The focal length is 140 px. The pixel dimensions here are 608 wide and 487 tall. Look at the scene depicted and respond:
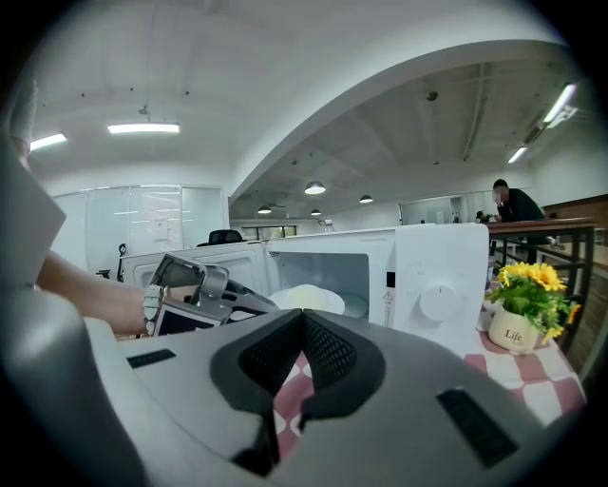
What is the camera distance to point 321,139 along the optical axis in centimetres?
273.0

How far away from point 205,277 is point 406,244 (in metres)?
0.226

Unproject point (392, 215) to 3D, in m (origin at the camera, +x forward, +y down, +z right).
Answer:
(4.654, -0.970, 3.158)

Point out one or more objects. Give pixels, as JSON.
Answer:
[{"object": "flowerpot", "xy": [513, 336]}]

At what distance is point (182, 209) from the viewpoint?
98.28 inches

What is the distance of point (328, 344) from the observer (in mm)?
76

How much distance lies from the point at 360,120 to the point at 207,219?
12.397 feet

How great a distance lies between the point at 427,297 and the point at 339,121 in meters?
3.188

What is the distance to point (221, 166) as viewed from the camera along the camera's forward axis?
9.493 ft

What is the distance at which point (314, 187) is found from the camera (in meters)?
3.172

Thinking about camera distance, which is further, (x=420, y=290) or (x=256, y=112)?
(x=256, y=112)

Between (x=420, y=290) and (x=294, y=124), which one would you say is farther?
(x=294, y=124)

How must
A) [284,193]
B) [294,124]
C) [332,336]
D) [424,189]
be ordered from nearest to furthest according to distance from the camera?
[332,336]
[294,124]
[424,189]
[284,193]

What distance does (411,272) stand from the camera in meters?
0.131

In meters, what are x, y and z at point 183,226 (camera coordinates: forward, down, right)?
(2.522, -0.332, -2.587)

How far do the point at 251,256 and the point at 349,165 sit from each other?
14.327 ft

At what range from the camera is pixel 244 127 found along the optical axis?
2.285 m

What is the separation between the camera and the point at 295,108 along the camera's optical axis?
4.095ft
